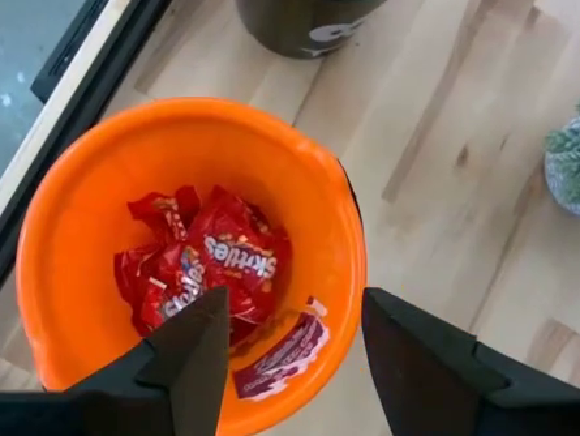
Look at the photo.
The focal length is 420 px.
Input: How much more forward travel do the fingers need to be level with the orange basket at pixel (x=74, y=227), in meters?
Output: roughly 0.113 meters
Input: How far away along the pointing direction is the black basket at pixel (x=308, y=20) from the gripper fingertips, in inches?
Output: roughly 7.9 inches
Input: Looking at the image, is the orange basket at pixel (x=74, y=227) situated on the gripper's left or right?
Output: left
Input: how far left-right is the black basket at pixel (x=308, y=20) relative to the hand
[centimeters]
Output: 2.0 centimeters to the right
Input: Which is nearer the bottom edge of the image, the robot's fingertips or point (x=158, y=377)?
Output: point (x=158, y=377)
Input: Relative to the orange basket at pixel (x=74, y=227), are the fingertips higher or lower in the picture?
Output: lower
